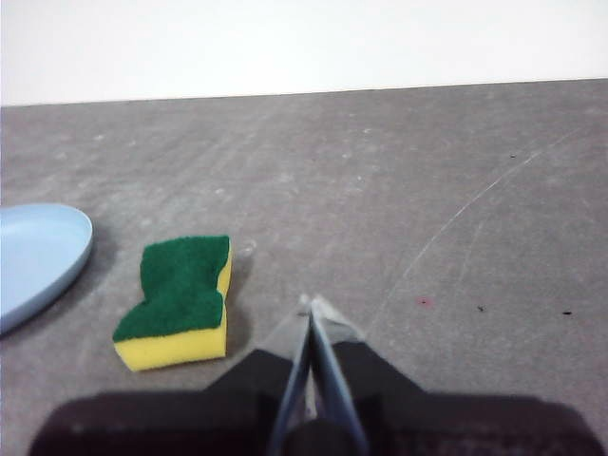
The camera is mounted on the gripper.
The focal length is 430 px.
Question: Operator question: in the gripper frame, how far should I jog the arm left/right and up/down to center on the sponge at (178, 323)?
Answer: left 8.2 cm, down 8.0 cm

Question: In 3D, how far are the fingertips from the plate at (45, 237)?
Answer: 38.2 cm

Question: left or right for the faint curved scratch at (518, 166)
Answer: right

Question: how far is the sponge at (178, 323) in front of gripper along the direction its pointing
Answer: 11.2 cm

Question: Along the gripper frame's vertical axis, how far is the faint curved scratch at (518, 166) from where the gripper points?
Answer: down 3.5 cm

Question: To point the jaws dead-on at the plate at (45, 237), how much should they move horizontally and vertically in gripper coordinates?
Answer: left 25.7 cm, down 8.8 cm

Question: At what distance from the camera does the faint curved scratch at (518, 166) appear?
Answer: 46.2 cm

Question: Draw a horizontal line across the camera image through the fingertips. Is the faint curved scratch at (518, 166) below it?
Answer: no

